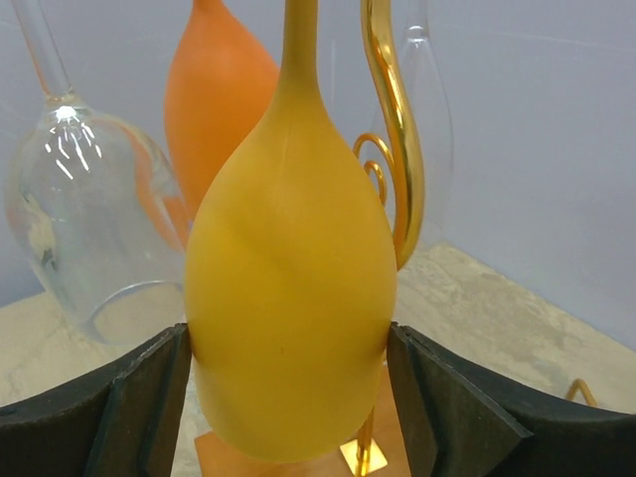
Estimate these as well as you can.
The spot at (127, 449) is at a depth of 0.09 meters.
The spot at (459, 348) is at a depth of 0.40 meters.
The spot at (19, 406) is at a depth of 0.07 meters.
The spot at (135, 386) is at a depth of 0.09 meters.
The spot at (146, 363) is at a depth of 0.10 meters.
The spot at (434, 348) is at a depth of 0.11 meters.
